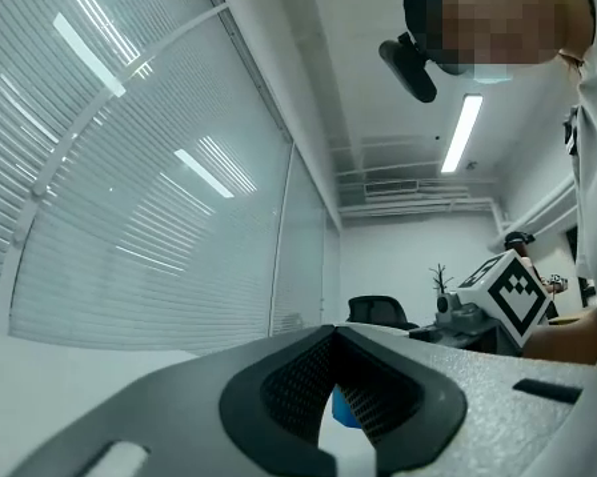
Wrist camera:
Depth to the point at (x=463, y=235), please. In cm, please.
about 301.2 centimeters
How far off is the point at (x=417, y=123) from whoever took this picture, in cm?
about 228.0 centimeters
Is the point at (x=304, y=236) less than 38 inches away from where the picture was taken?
nope
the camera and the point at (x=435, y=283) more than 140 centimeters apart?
yep
